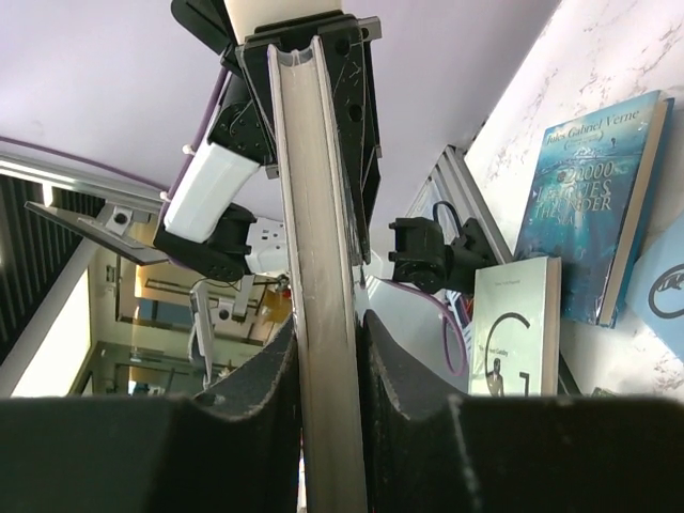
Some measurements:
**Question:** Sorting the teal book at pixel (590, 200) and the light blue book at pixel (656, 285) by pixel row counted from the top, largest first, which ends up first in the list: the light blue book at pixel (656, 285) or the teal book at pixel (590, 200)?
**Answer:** the light blue book

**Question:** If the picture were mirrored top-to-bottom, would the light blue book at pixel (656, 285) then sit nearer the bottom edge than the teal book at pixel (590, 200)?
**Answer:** no

